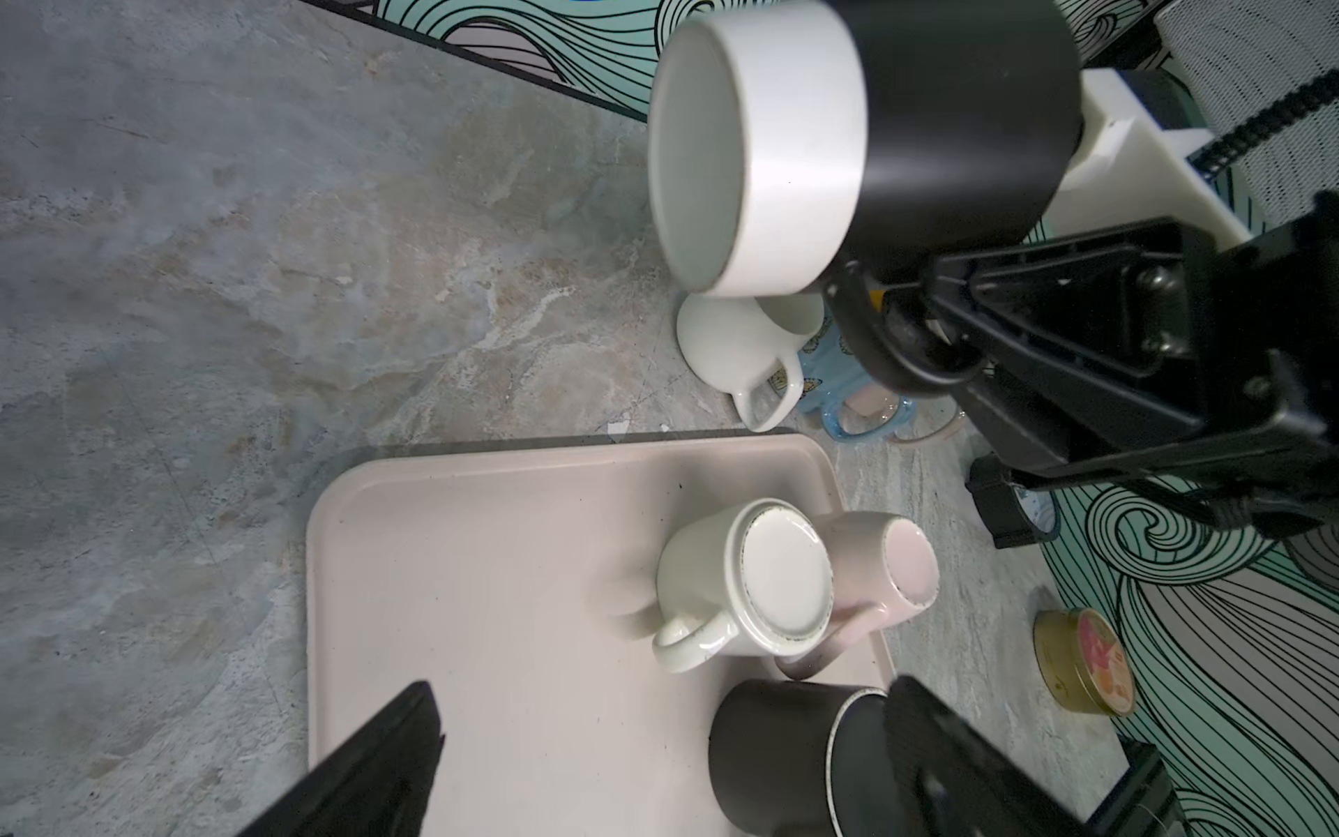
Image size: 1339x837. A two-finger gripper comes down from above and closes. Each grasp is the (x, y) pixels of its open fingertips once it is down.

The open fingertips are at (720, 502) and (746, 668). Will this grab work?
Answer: Yes

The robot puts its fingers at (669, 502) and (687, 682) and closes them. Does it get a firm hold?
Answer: No

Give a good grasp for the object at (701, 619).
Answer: [[720, 504], [752, 668]]

